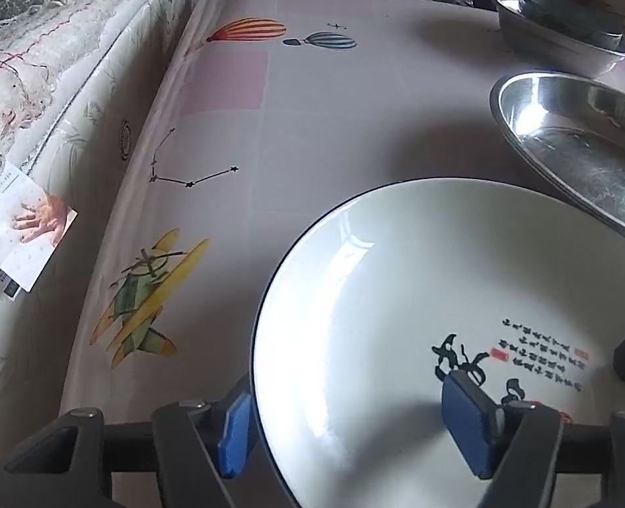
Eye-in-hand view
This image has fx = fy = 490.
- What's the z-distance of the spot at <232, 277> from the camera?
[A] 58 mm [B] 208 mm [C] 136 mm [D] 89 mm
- B
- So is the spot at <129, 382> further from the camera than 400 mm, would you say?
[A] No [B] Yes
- A
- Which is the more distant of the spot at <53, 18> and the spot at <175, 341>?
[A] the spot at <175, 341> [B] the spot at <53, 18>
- B
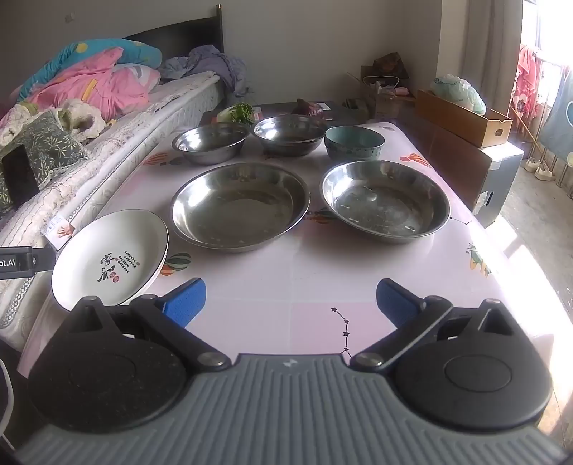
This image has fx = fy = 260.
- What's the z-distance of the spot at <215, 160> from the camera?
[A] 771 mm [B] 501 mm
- B
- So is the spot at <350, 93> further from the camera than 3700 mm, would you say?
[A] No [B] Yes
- A
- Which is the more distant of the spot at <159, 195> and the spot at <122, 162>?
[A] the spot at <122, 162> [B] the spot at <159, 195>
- A
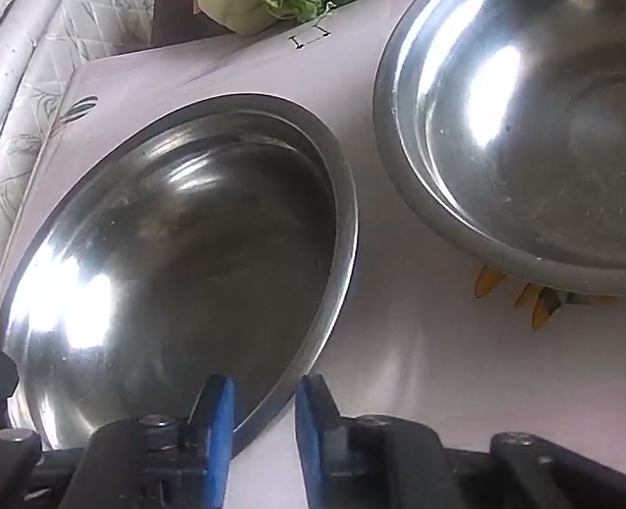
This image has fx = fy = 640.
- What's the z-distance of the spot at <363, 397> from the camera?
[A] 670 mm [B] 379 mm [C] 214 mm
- C
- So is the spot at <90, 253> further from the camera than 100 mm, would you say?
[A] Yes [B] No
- A
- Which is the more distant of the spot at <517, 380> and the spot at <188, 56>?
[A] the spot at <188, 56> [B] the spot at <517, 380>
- A
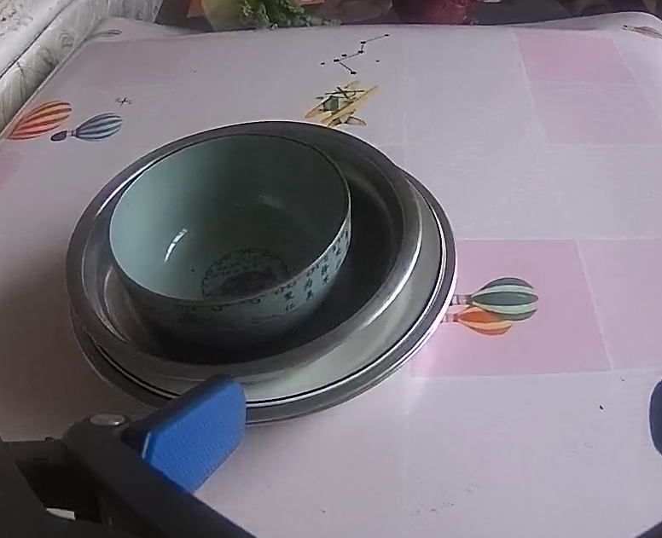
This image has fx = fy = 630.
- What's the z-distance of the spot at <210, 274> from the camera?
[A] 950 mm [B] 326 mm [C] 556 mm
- B
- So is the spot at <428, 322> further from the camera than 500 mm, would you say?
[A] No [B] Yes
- A
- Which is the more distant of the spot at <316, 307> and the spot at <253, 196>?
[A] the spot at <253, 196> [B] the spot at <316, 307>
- A
